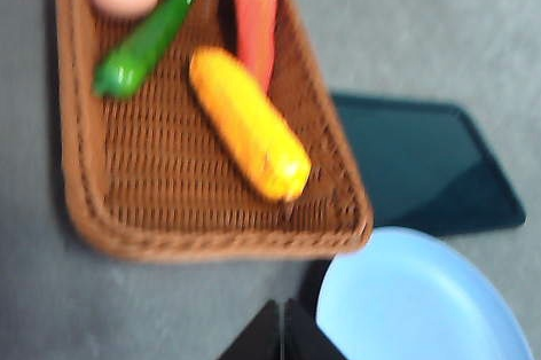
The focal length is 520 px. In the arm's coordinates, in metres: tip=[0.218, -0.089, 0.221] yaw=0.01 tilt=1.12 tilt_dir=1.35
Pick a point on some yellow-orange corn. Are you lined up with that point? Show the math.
Yellow-orange corn: pixel (248, 124)
Spot straight below the gripper: below the picture
Gap right in the picture ≈ 0.037 m
Gap up in the picture ≈ 0.219 m
Picture right, in the arm's axes = (cos(yaw), sin(yaw)) = (cos(0.01), sin(0.01)) = (1.000, 0.010)
Picture up, in the arm's axes = (-sin(yaw), cos(yaw)) = (-0.010, 1.000)
Move = gap right × picture right + gap up × picture up = 0.037 × (1.000, 0.010) + 0.219 × (-0.010, 1.000) = (0.035, 0.219) m
New position = tip + move = (0.218, -0.089) + (0.035, 0.219) = (0.253, 0.130) m
Length of the move = √(0.035² + 0.219²) = 0.222 m
Lined up (within 0.02 m)? 0.222 ≥ 0.02, so no
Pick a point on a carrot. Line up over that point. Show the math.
Carrot: pixel (255, 5)
Spot straight below the gripper: below the picture
Gap right in the picture ≈ 0.029 m
Gap up in the picture ≈ 0.339 m
Picture right, in the arm's axes = (cos(yaw), sin(yaw)) = (cos(0.01), sin(0.01)) = (1.000, 0.010)
Picture up, in the arm's axes = (-sin(yaw), cos(yaw)) = (-0.010, 1.000)
Move = gap right × picture right + gap up × picture up = 0.029 × (1.000, 0.010) + 0.339 × (-0.010, 1.000) = (0.026, 0.339) m
New position = tip + move = (0.218, -0.089) + (0.026, 0.339) = (0.244, 0.250) m
Length of the move = √(0.026² + 0.339²) = 0.340 m
Lined up before the move (within 0.02 m)? 0.340 ≥ 0.02, so no
